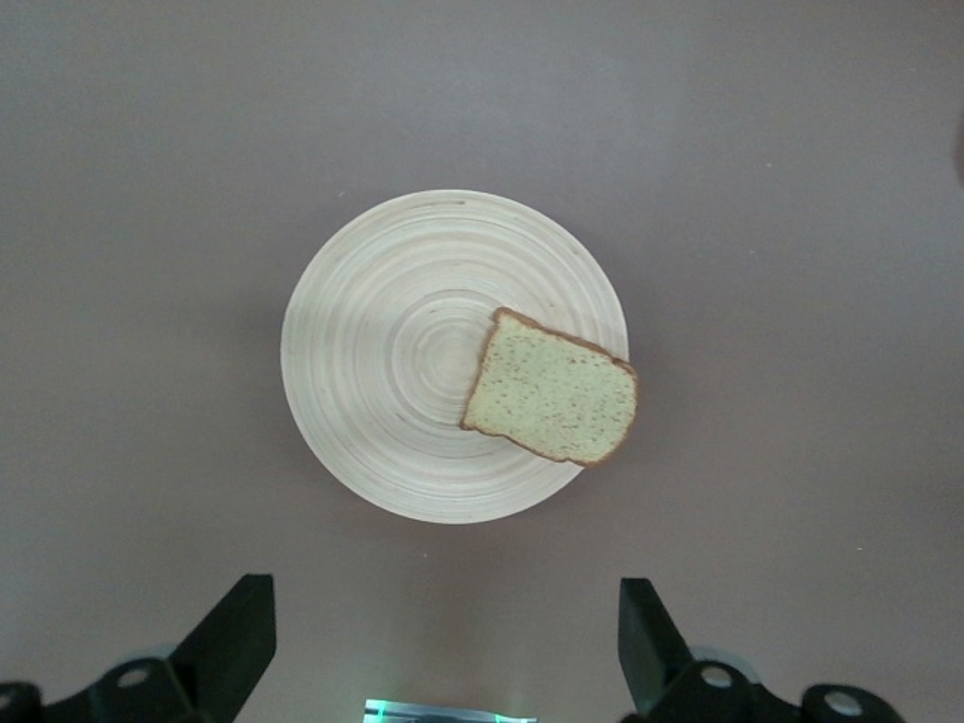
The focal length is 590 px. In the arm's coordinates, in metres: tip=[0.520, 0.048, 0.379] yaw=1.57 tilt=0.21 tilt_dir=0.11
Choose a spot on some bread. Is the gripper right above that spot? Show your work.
Bread: pixel (550, 392)
Going straight down, the gripper lands at: (463, 314)
Gap right in the image ~ 0.073 m
Gap up in the image ~ -0.064 m
Image right, in the arm's axes = (cos(yaw), sin(yaw)) = (cos(1.57), sin(1.57)) = (0.001, 1.000)
Image up, in the arm's axes = (-sin(yaw), cos(yaw)) = (-1.000, 0.001)
Move = gap right * image right + gap up * image up = 0.073 * (0.001, 1.000) + (-0.064) * (-1.000, 0.001) = (0.064, 0.073) m
Goal = tip + move = (0.520, 0.048) + (0.064, 0.073) = (0.584, 0.121) m
Length of the move = sqrt(0.064**2 + 0.073**2) = 0.097 m
Lined up (within 0.02 m)? 0.097 >= 0.02, so no
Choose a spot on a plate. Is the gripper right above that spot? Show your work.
Plate: pixel (407, 363)
Going straight down, the gripper lands at: (463, 314)
Gap right in the image ~ -0.053 m
Gap up in the image ~ -0.044 m
Image right, in the arm's axes = (cos(yaw), sin(yaw)) = (cos(1.57), sin(1.57)) = (0.001, 1.000)
Image up, in the arm's axes = (-sin(yaw), cos(yaw)) = (-1.000, 0.001)
Move = gap right * image right + gap up * image up = -0.053 * (0.001, 1.000) + (-0.044) * (-1.000, 0.001) = (0.044, -0.053) m
Goal = tip + move = (0.520, 0.048) + (0.044, -0.053) = (0.564, -0.005) m
Length of the move = sqrt(0.044**2 + (-0.053)**2) = 0.069 m
Lined up (within 0.02 m)? 0.069 >= 0.02, so no
